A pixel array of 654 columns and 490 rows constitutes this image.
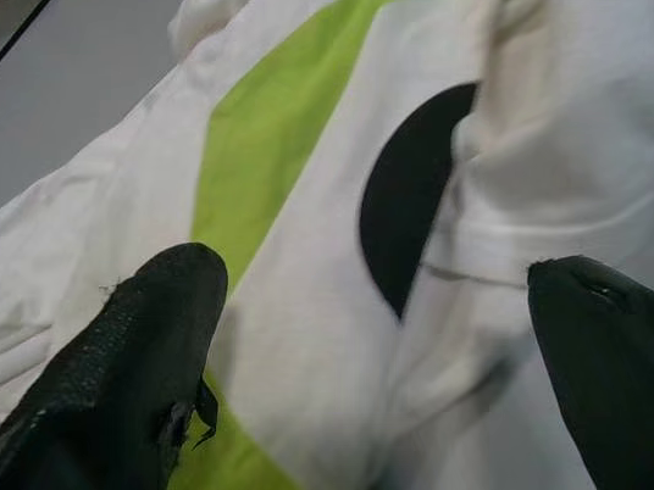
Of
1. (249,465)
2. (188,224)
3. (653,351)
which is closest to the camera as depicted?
(653,351)

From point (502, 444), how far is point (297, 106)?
118 millimetres

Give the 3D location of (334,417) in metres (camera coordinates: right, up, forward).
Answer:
(0.002, -0.045, 0.127)

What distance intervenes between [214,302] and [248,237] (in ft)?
0.17

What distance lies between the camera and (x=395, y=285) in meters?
0.14

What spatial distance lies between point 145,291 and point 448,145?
0.10 metres

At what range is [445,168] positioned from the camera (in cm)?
14.6

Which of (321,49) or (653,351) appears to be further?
(321,49)

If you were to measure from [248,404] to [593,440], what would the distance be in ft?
0.27

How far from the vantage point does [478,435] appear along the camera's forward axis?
0.451 feet

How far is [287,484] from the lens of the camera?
0.406ft

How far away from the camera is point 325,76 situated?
0.16 metres

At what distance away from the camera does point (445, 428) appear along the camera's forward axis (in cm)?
14.1

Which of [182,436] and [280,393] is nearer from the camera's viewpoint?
[182,436]

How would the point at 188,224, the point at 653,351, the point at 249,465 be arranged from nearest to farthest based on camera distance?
the point at 653,351, the point at 249,465, the point at 188,224

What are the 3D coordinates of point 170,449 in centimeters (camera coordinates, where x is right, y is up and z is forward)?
(-2.4, -3.1, 7.5)

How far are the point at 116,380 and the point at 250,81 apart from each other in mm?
131

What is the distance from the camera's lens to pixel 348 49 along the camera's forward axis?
16.0cm

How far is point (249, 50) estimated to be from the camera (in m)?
0.18

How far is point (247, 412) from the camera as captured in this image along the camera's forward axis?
127mm

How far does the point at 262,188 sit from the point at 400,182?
4.2cm

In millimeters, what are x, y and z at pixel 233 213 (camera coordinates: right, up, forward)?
(-29, 9, 153)

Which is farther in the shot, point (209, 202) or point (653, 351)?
point (209, 202)
